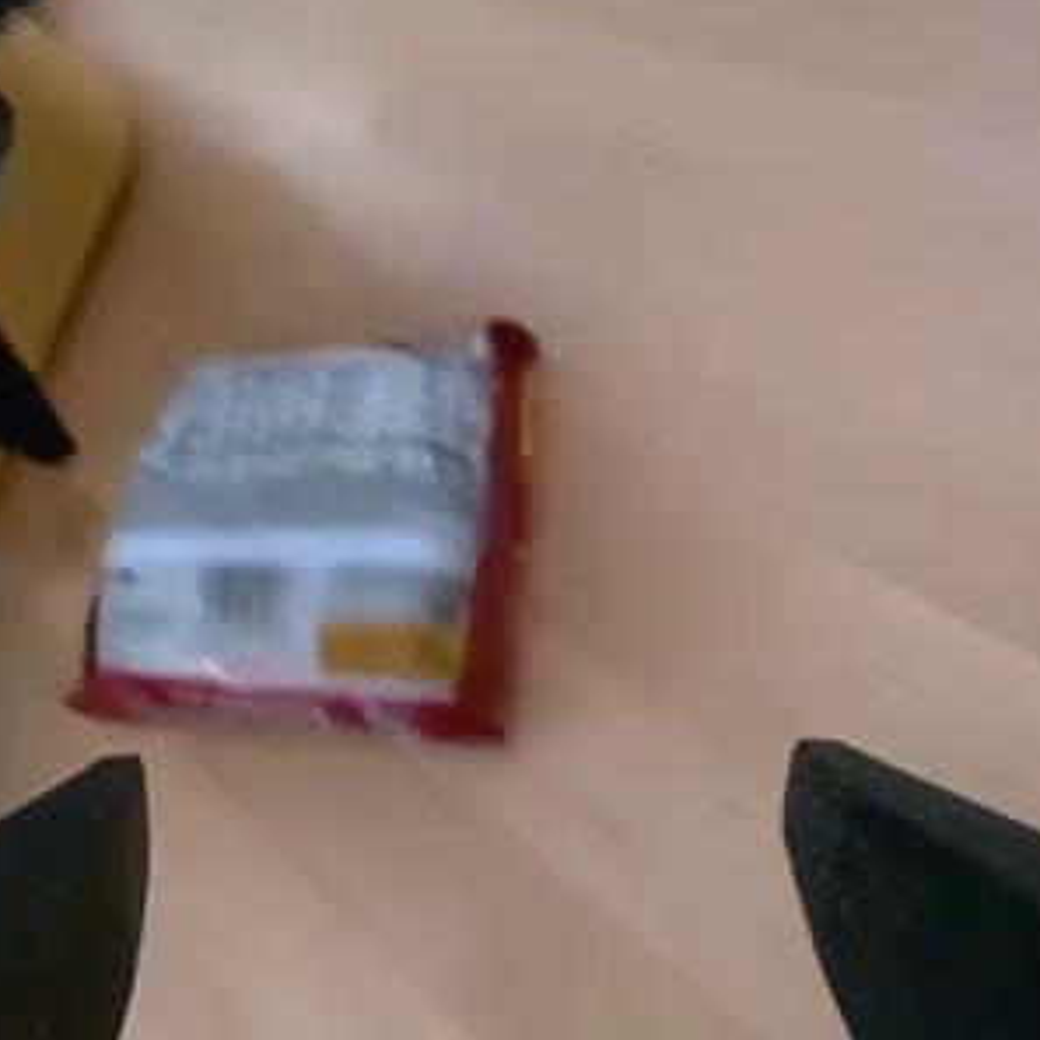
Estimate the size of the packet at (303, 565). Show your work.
Physical size ~ 9.4 cm
Endpoints: (292, 716), (320, 353)
Size in pixels = sqrt((320 - 292)**2 + (716 - 353)**2) = 364 px
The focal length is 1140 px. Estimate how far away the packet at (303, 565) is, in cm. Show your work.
Depth = focal length * physical size / size in pixels = 1140 * 9.4 / 364 = 29.4 cm
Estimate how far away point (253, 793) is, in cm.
33.4
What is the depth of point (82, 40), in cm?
44.5
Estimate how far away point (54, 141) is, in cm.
37.8
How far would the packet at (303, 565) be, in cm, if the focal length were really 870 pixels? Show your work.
Depth = focal length * physical size / size in pixels = 870 * 9.4 / 364 = 22.5 cm
